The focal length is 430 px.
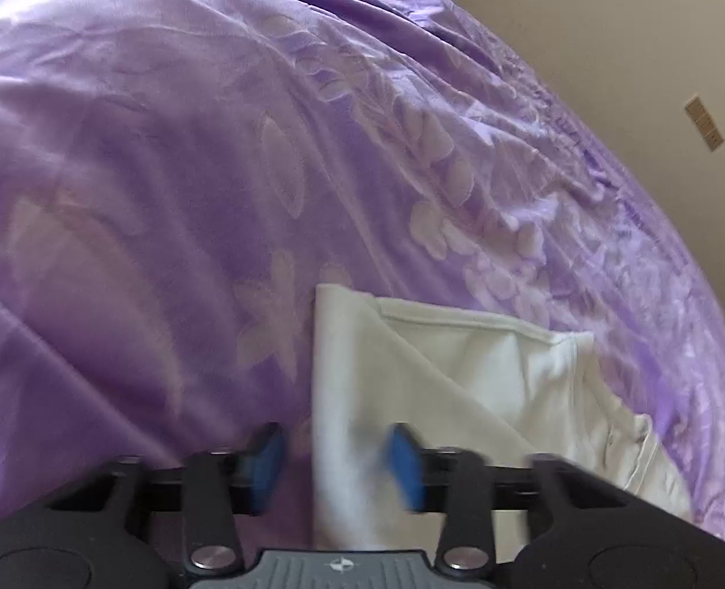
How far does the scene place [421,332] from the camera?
0.727ft

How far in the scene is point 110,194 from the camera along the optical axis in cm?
12.2

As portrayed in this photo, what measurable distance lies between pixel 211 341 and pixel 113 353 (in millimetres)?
38

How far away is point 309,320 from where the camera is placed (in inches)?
7.11

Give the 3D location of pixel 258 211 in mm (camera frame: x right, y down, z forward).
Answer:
(-43, -35, 172)

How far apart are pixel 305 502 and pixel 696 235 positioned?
2264 mm

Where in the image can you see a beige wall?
(656,32)

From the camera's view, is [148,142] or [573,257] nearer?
[148,142]

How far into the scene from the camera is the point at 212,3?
193mm

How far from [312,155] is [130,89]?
0.314 ft

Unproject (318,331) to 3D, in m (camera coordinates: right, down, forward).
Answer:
(-0.018, 0.015, 0.179)

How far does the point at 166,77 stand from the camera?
0.484 feet

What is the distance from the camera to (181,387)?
12.9 centimetres

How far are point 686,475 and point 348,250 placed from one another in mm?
481

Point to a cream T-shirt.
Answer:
(460, 384)

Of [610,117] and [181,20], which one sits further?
[610,117]

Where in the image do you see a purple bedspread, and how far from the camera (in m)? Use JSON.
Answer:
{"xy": [166, 176], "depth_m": 0.141}

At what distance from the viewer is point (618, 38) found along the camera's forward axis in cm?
123.2

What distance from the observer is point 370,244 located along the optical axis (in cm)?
22.6

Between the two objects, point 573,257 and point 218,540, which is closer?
point 218,540
